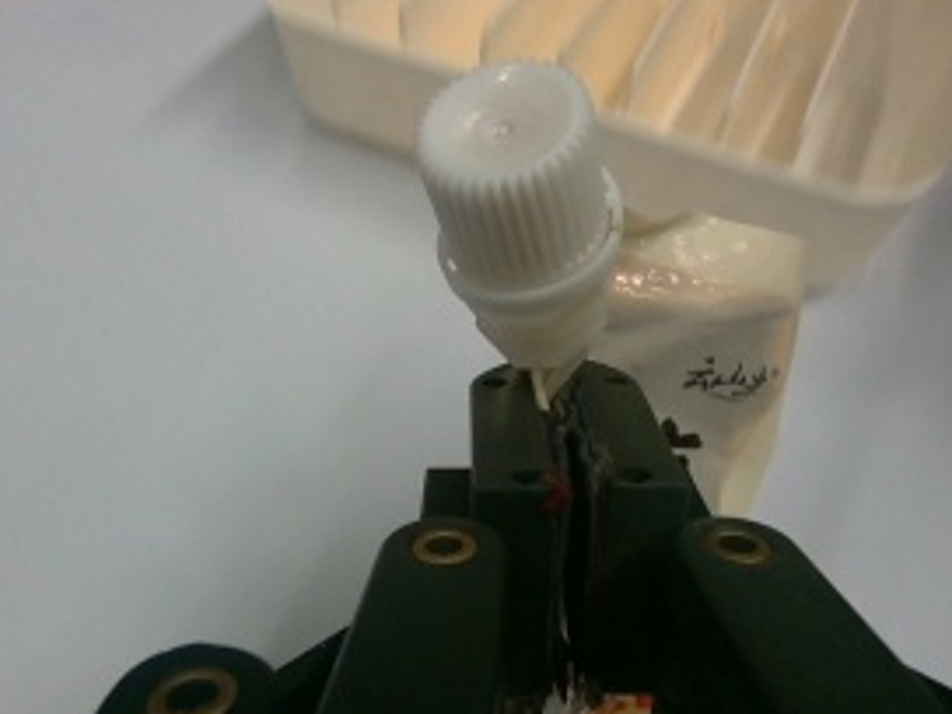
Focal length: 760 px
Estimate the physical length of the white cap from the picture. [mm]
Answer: 41mm
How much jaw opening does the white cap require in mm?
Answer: 21mm
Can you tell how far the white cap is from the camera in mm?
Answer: 77mm
